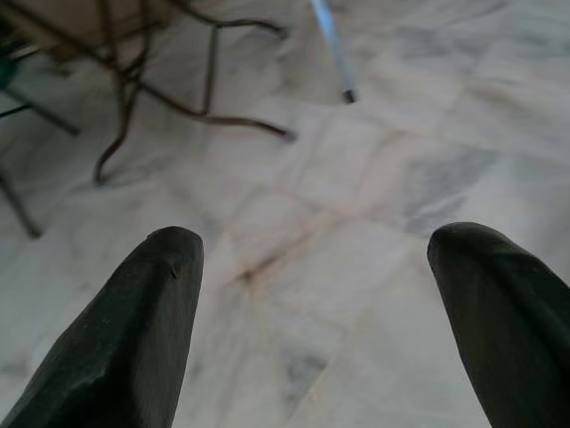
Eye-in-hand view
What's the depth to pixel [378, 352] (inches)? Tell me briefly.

The camera sees pixel [378, 352] at a depth of 27.2 in.

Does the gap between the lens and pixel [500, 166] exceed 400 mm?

Yep

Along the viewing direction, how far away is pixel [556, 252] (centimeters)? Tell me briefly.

The estimated depth of pixel [556, 252] from the camera is 73.1 cm.

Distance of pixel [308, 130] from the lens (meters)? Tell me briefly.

From the lens, pixel [308, 130] is about 1.014 m away.

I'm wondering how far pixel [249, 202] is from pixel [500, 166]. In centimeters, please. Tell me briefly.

The direct distance between pixel [500, 166] and pixel [249, 202] works out to 55.1 cm.

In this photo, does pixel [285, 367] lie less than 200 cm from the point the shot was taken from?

Yep

